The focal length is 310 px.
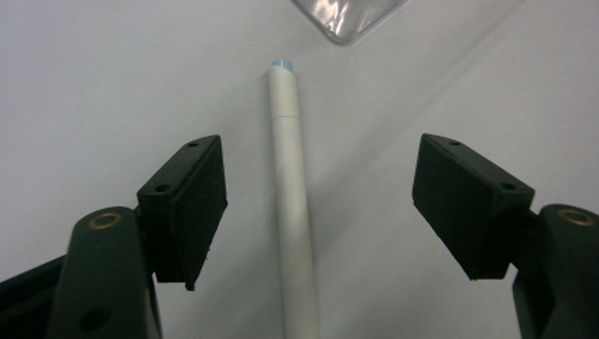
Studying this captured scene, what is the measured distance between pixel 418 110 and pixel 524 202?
0.087 m

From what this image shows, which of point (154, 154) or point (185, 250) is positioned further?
point (154, 154)

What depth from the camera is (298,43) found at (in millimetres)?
155

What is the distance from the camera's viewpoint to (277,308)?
127 mm

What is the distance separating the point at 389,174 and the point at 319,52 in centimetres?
7.0

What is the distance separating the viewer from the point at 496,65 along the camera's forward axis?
0.158 meters

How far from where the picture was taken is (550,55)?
16.0 centimetres

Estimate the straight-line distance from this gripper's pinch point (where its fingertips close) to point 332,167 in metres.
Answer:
0.031

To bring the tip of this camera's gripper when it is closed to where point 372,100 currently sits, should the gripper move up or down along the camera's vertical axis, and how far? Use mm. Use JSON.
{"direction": "up", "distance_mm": 36}

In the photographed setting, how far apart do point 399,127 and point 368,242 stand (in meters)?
0.056

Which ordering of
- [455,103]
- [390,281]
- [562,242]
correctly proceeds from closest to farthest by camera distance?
[562,242], [390,281], [455,103]

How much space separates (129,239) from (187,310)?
7.7 centimetres

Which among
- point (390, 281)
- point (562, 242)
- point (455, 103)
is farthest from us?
point (455, 103)

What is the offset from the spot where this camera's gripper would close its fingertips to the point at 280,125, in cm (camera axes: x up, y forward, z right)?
(2.1, 2.2, -1.8)

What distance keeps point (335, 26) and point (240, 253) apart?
0.399ft

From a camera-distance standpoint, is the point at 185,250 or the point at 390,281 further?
the point at 390,281

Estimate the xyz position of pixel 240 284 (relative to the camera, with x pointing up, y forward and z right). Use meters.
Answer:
(-0.048, 0.129, -0.025)

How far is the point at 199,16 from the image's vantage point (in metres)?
0.156

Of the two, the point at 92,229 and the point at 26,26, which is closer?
the point at 92,229

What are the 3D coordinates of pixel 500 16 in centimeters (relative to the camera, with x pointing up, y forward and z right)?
(8.3, 16.5, 10.9)

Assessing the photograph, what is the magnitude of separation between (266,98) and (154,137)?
0.180ft

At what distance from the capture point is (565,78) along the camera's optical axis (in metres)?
0.158

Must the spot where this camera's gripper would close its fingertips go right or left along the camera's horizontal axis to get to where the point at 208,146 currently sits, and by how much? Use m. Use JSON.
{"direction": "left", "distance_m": 0.037}

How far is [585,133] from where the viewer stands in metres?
0.152

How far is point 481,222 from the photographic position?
0.076 metres

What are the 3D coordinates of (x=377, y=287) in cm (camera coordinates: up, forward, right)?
(-5.0, 13.1, 3.4)

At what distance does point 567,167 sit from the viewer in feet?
0.483
